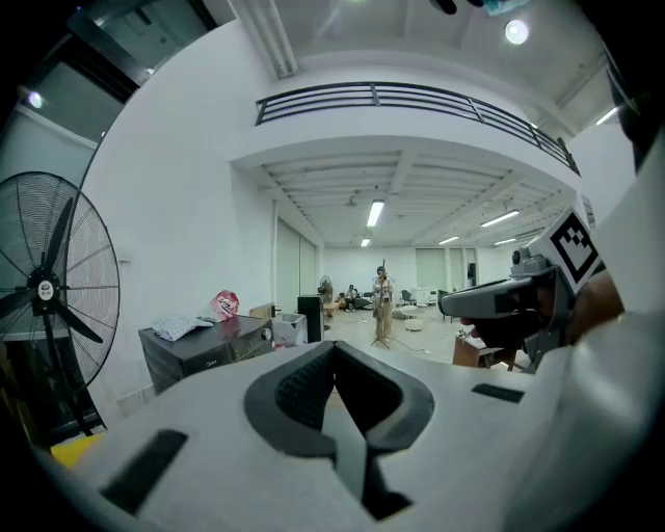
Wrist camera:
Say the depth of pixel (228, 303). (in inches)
about 35 inches
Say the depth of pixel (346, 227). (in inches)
about 186 inches
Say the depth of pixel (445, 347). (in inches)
about 93 inches
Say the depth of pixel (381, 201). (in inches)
about 94 inches
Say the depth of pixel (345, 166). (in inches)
about 80 inches
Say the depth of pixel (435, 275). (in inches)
about 238 inches
